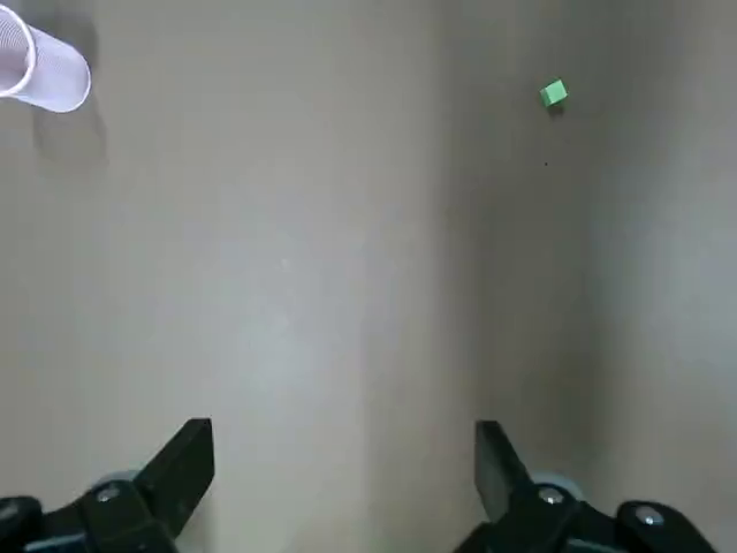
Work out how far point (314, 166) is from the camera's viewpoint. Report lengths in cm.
55.9 cm.
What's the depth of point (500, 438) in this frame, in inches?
4.9 in.
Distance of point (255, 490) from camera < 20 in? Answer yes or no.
No.
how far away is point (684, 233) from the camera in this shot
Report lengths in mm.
563 mm.
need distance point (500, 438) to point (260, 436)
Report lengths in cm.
55.7 cm.
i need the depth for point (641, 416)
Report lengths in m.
0.604 m.
